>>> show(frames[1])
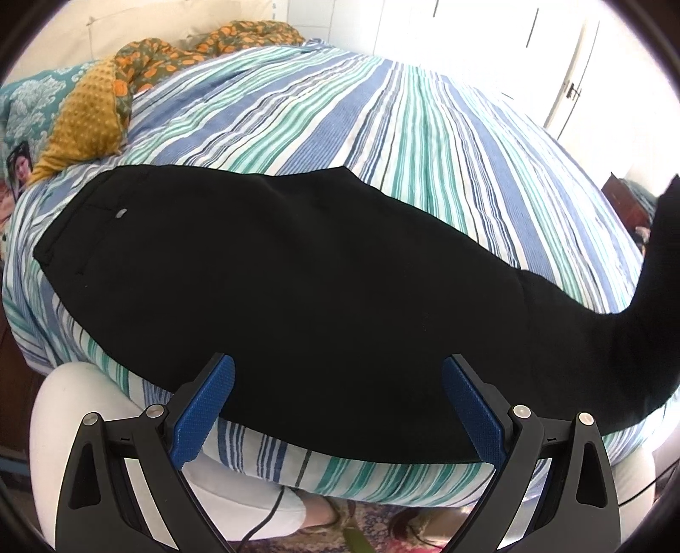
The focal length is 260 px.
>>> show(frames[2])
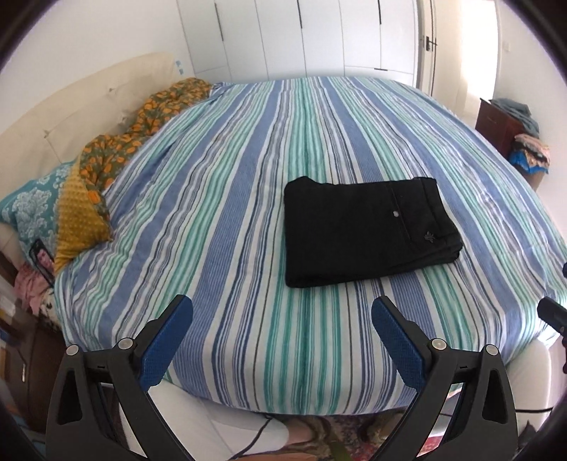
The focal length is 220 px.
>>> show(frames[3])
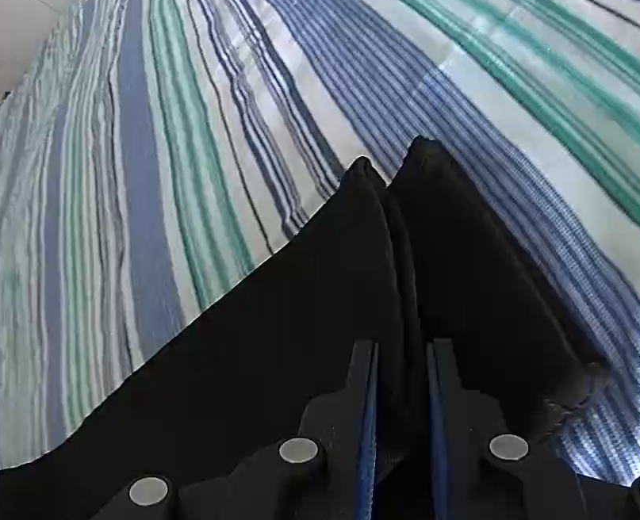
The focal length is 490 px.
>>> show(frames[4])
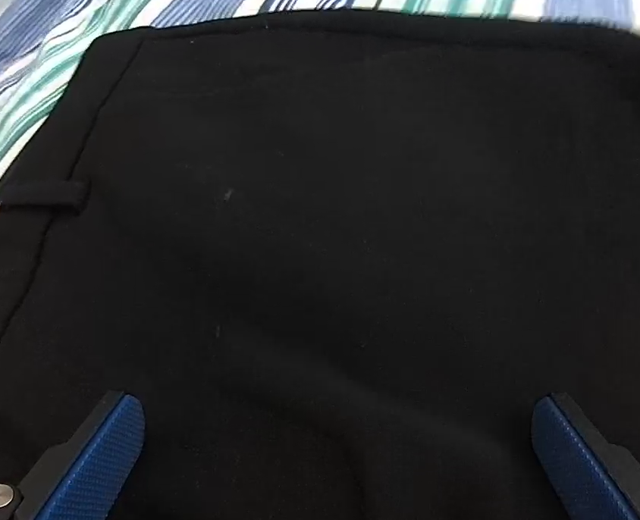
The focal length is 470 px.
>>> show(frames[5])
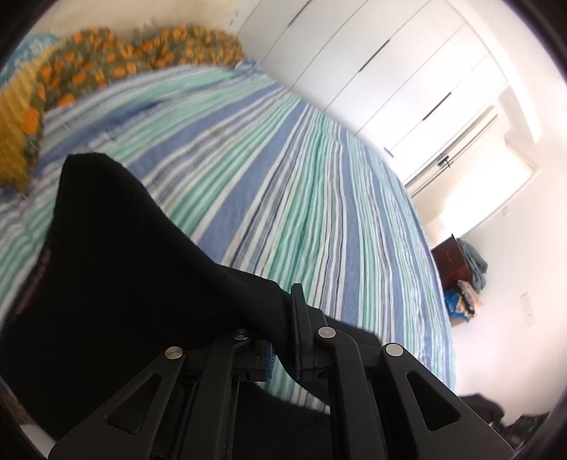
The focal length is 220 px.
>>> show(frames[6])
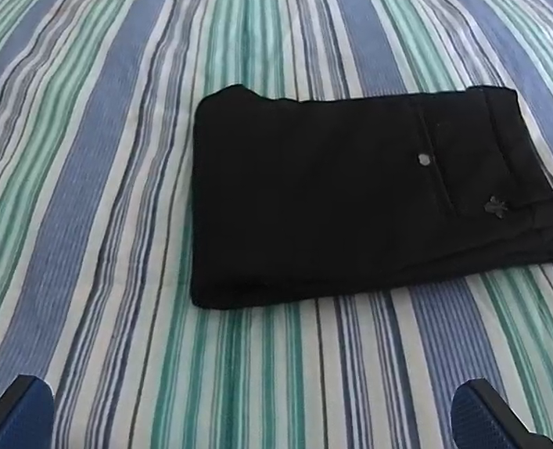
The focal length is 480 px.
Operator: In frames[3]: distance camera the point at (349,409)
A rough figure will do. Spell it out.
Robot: nine centimetres
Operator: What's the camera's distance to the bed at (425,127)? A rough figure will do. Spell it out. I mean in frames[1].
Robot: forty-four centimetres
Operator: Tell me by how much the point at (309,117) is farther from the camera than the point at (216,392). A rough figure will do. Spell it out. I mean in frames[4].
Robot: five centimetres
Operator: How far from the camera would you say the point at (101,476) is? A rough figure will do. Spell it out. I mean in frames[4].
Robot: eight centimetres
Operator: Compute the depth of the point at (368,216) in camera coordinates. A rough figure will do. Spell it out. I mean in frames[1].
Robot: twenty-three centimetres
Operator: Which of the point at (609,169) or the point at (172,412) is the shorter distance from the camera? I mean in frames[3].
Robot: the point at (609,169)
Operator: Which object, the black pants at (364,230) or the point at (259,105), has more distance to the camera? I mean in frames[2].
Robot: the point at (259,105)
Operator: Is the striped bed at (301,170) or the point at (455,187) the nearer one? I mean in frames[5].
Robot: the striped bed at (301,170)
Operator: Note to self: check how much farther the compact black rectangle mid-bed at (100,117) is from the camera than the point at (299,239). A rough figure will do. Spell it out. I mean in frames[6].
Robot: fifteen centimetres
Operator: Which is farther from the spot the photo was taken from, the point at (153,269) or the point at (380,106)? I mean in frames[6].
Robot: the point at (380,106)
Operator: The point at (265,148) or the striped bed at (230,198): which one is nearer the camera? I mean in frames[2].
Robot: the striped bed at (230,198)
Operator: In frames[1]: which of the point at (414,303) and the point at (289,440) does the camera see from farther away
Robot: the point at (414,303)
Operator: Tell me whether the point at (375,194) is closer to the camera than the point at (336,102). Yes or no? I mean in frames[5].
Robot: yes
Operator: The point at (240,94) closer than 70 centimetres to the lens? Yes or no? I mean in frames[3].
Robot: yes
